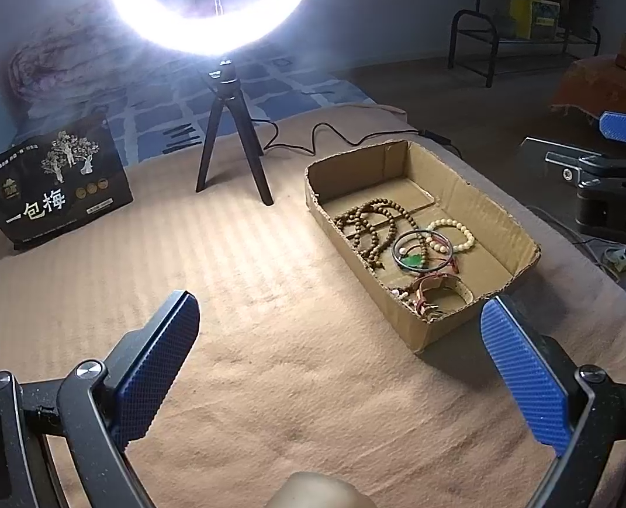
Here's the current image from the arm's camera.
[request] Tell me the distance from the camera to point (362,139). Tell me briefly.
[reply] Maybe 61 centimeters.
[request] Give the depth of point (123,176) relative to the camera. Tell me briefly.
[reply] Roughly 49 centimeters.
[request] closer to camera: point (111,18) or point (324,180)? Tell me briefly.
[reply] Point (324,180).
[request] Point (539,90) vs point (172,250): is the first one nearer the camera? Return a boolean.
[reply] false
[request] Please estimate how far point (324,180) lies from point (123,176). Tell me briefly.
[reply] About 31 centimeters.
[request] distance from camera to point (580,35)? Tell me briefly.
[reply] About 161 centimeters.
